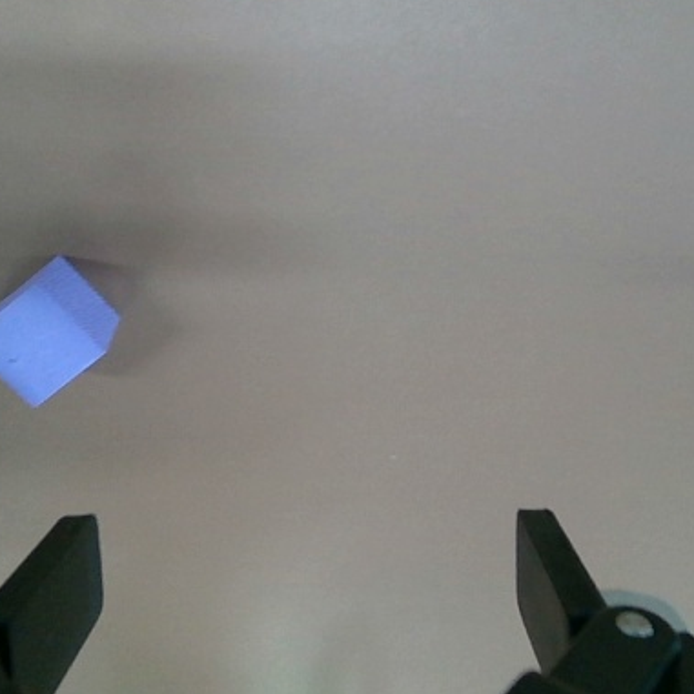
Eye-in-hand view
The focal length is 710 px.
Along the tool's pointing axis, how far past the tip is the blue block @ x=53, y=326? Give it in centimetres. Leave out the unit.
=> 26.8
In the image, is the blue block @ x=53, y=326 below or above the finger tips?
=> above
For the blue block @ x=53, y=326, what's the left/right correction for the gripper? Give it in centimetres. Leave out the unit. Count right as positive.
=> -17.1
